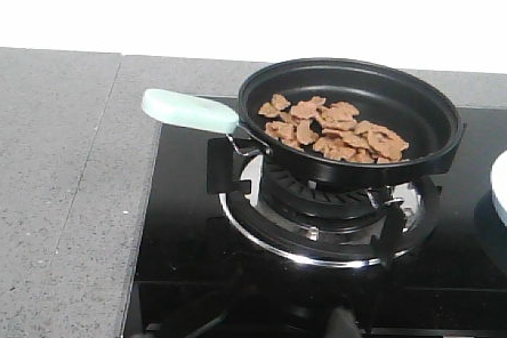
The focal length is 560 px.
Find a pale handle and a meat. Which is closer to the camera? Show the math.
Pale handle: pixel (191, 111), depth ≈ 34.3 cm
Meat: pixel (331, 128), depth ≈ 42.2 cm
Compare the depths: 34.3 < 42.2
Closer to the camera: pale handle
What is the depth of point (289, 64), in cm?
46.7
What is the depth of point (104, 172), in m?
0.492
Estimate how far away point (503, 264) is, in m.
0.432
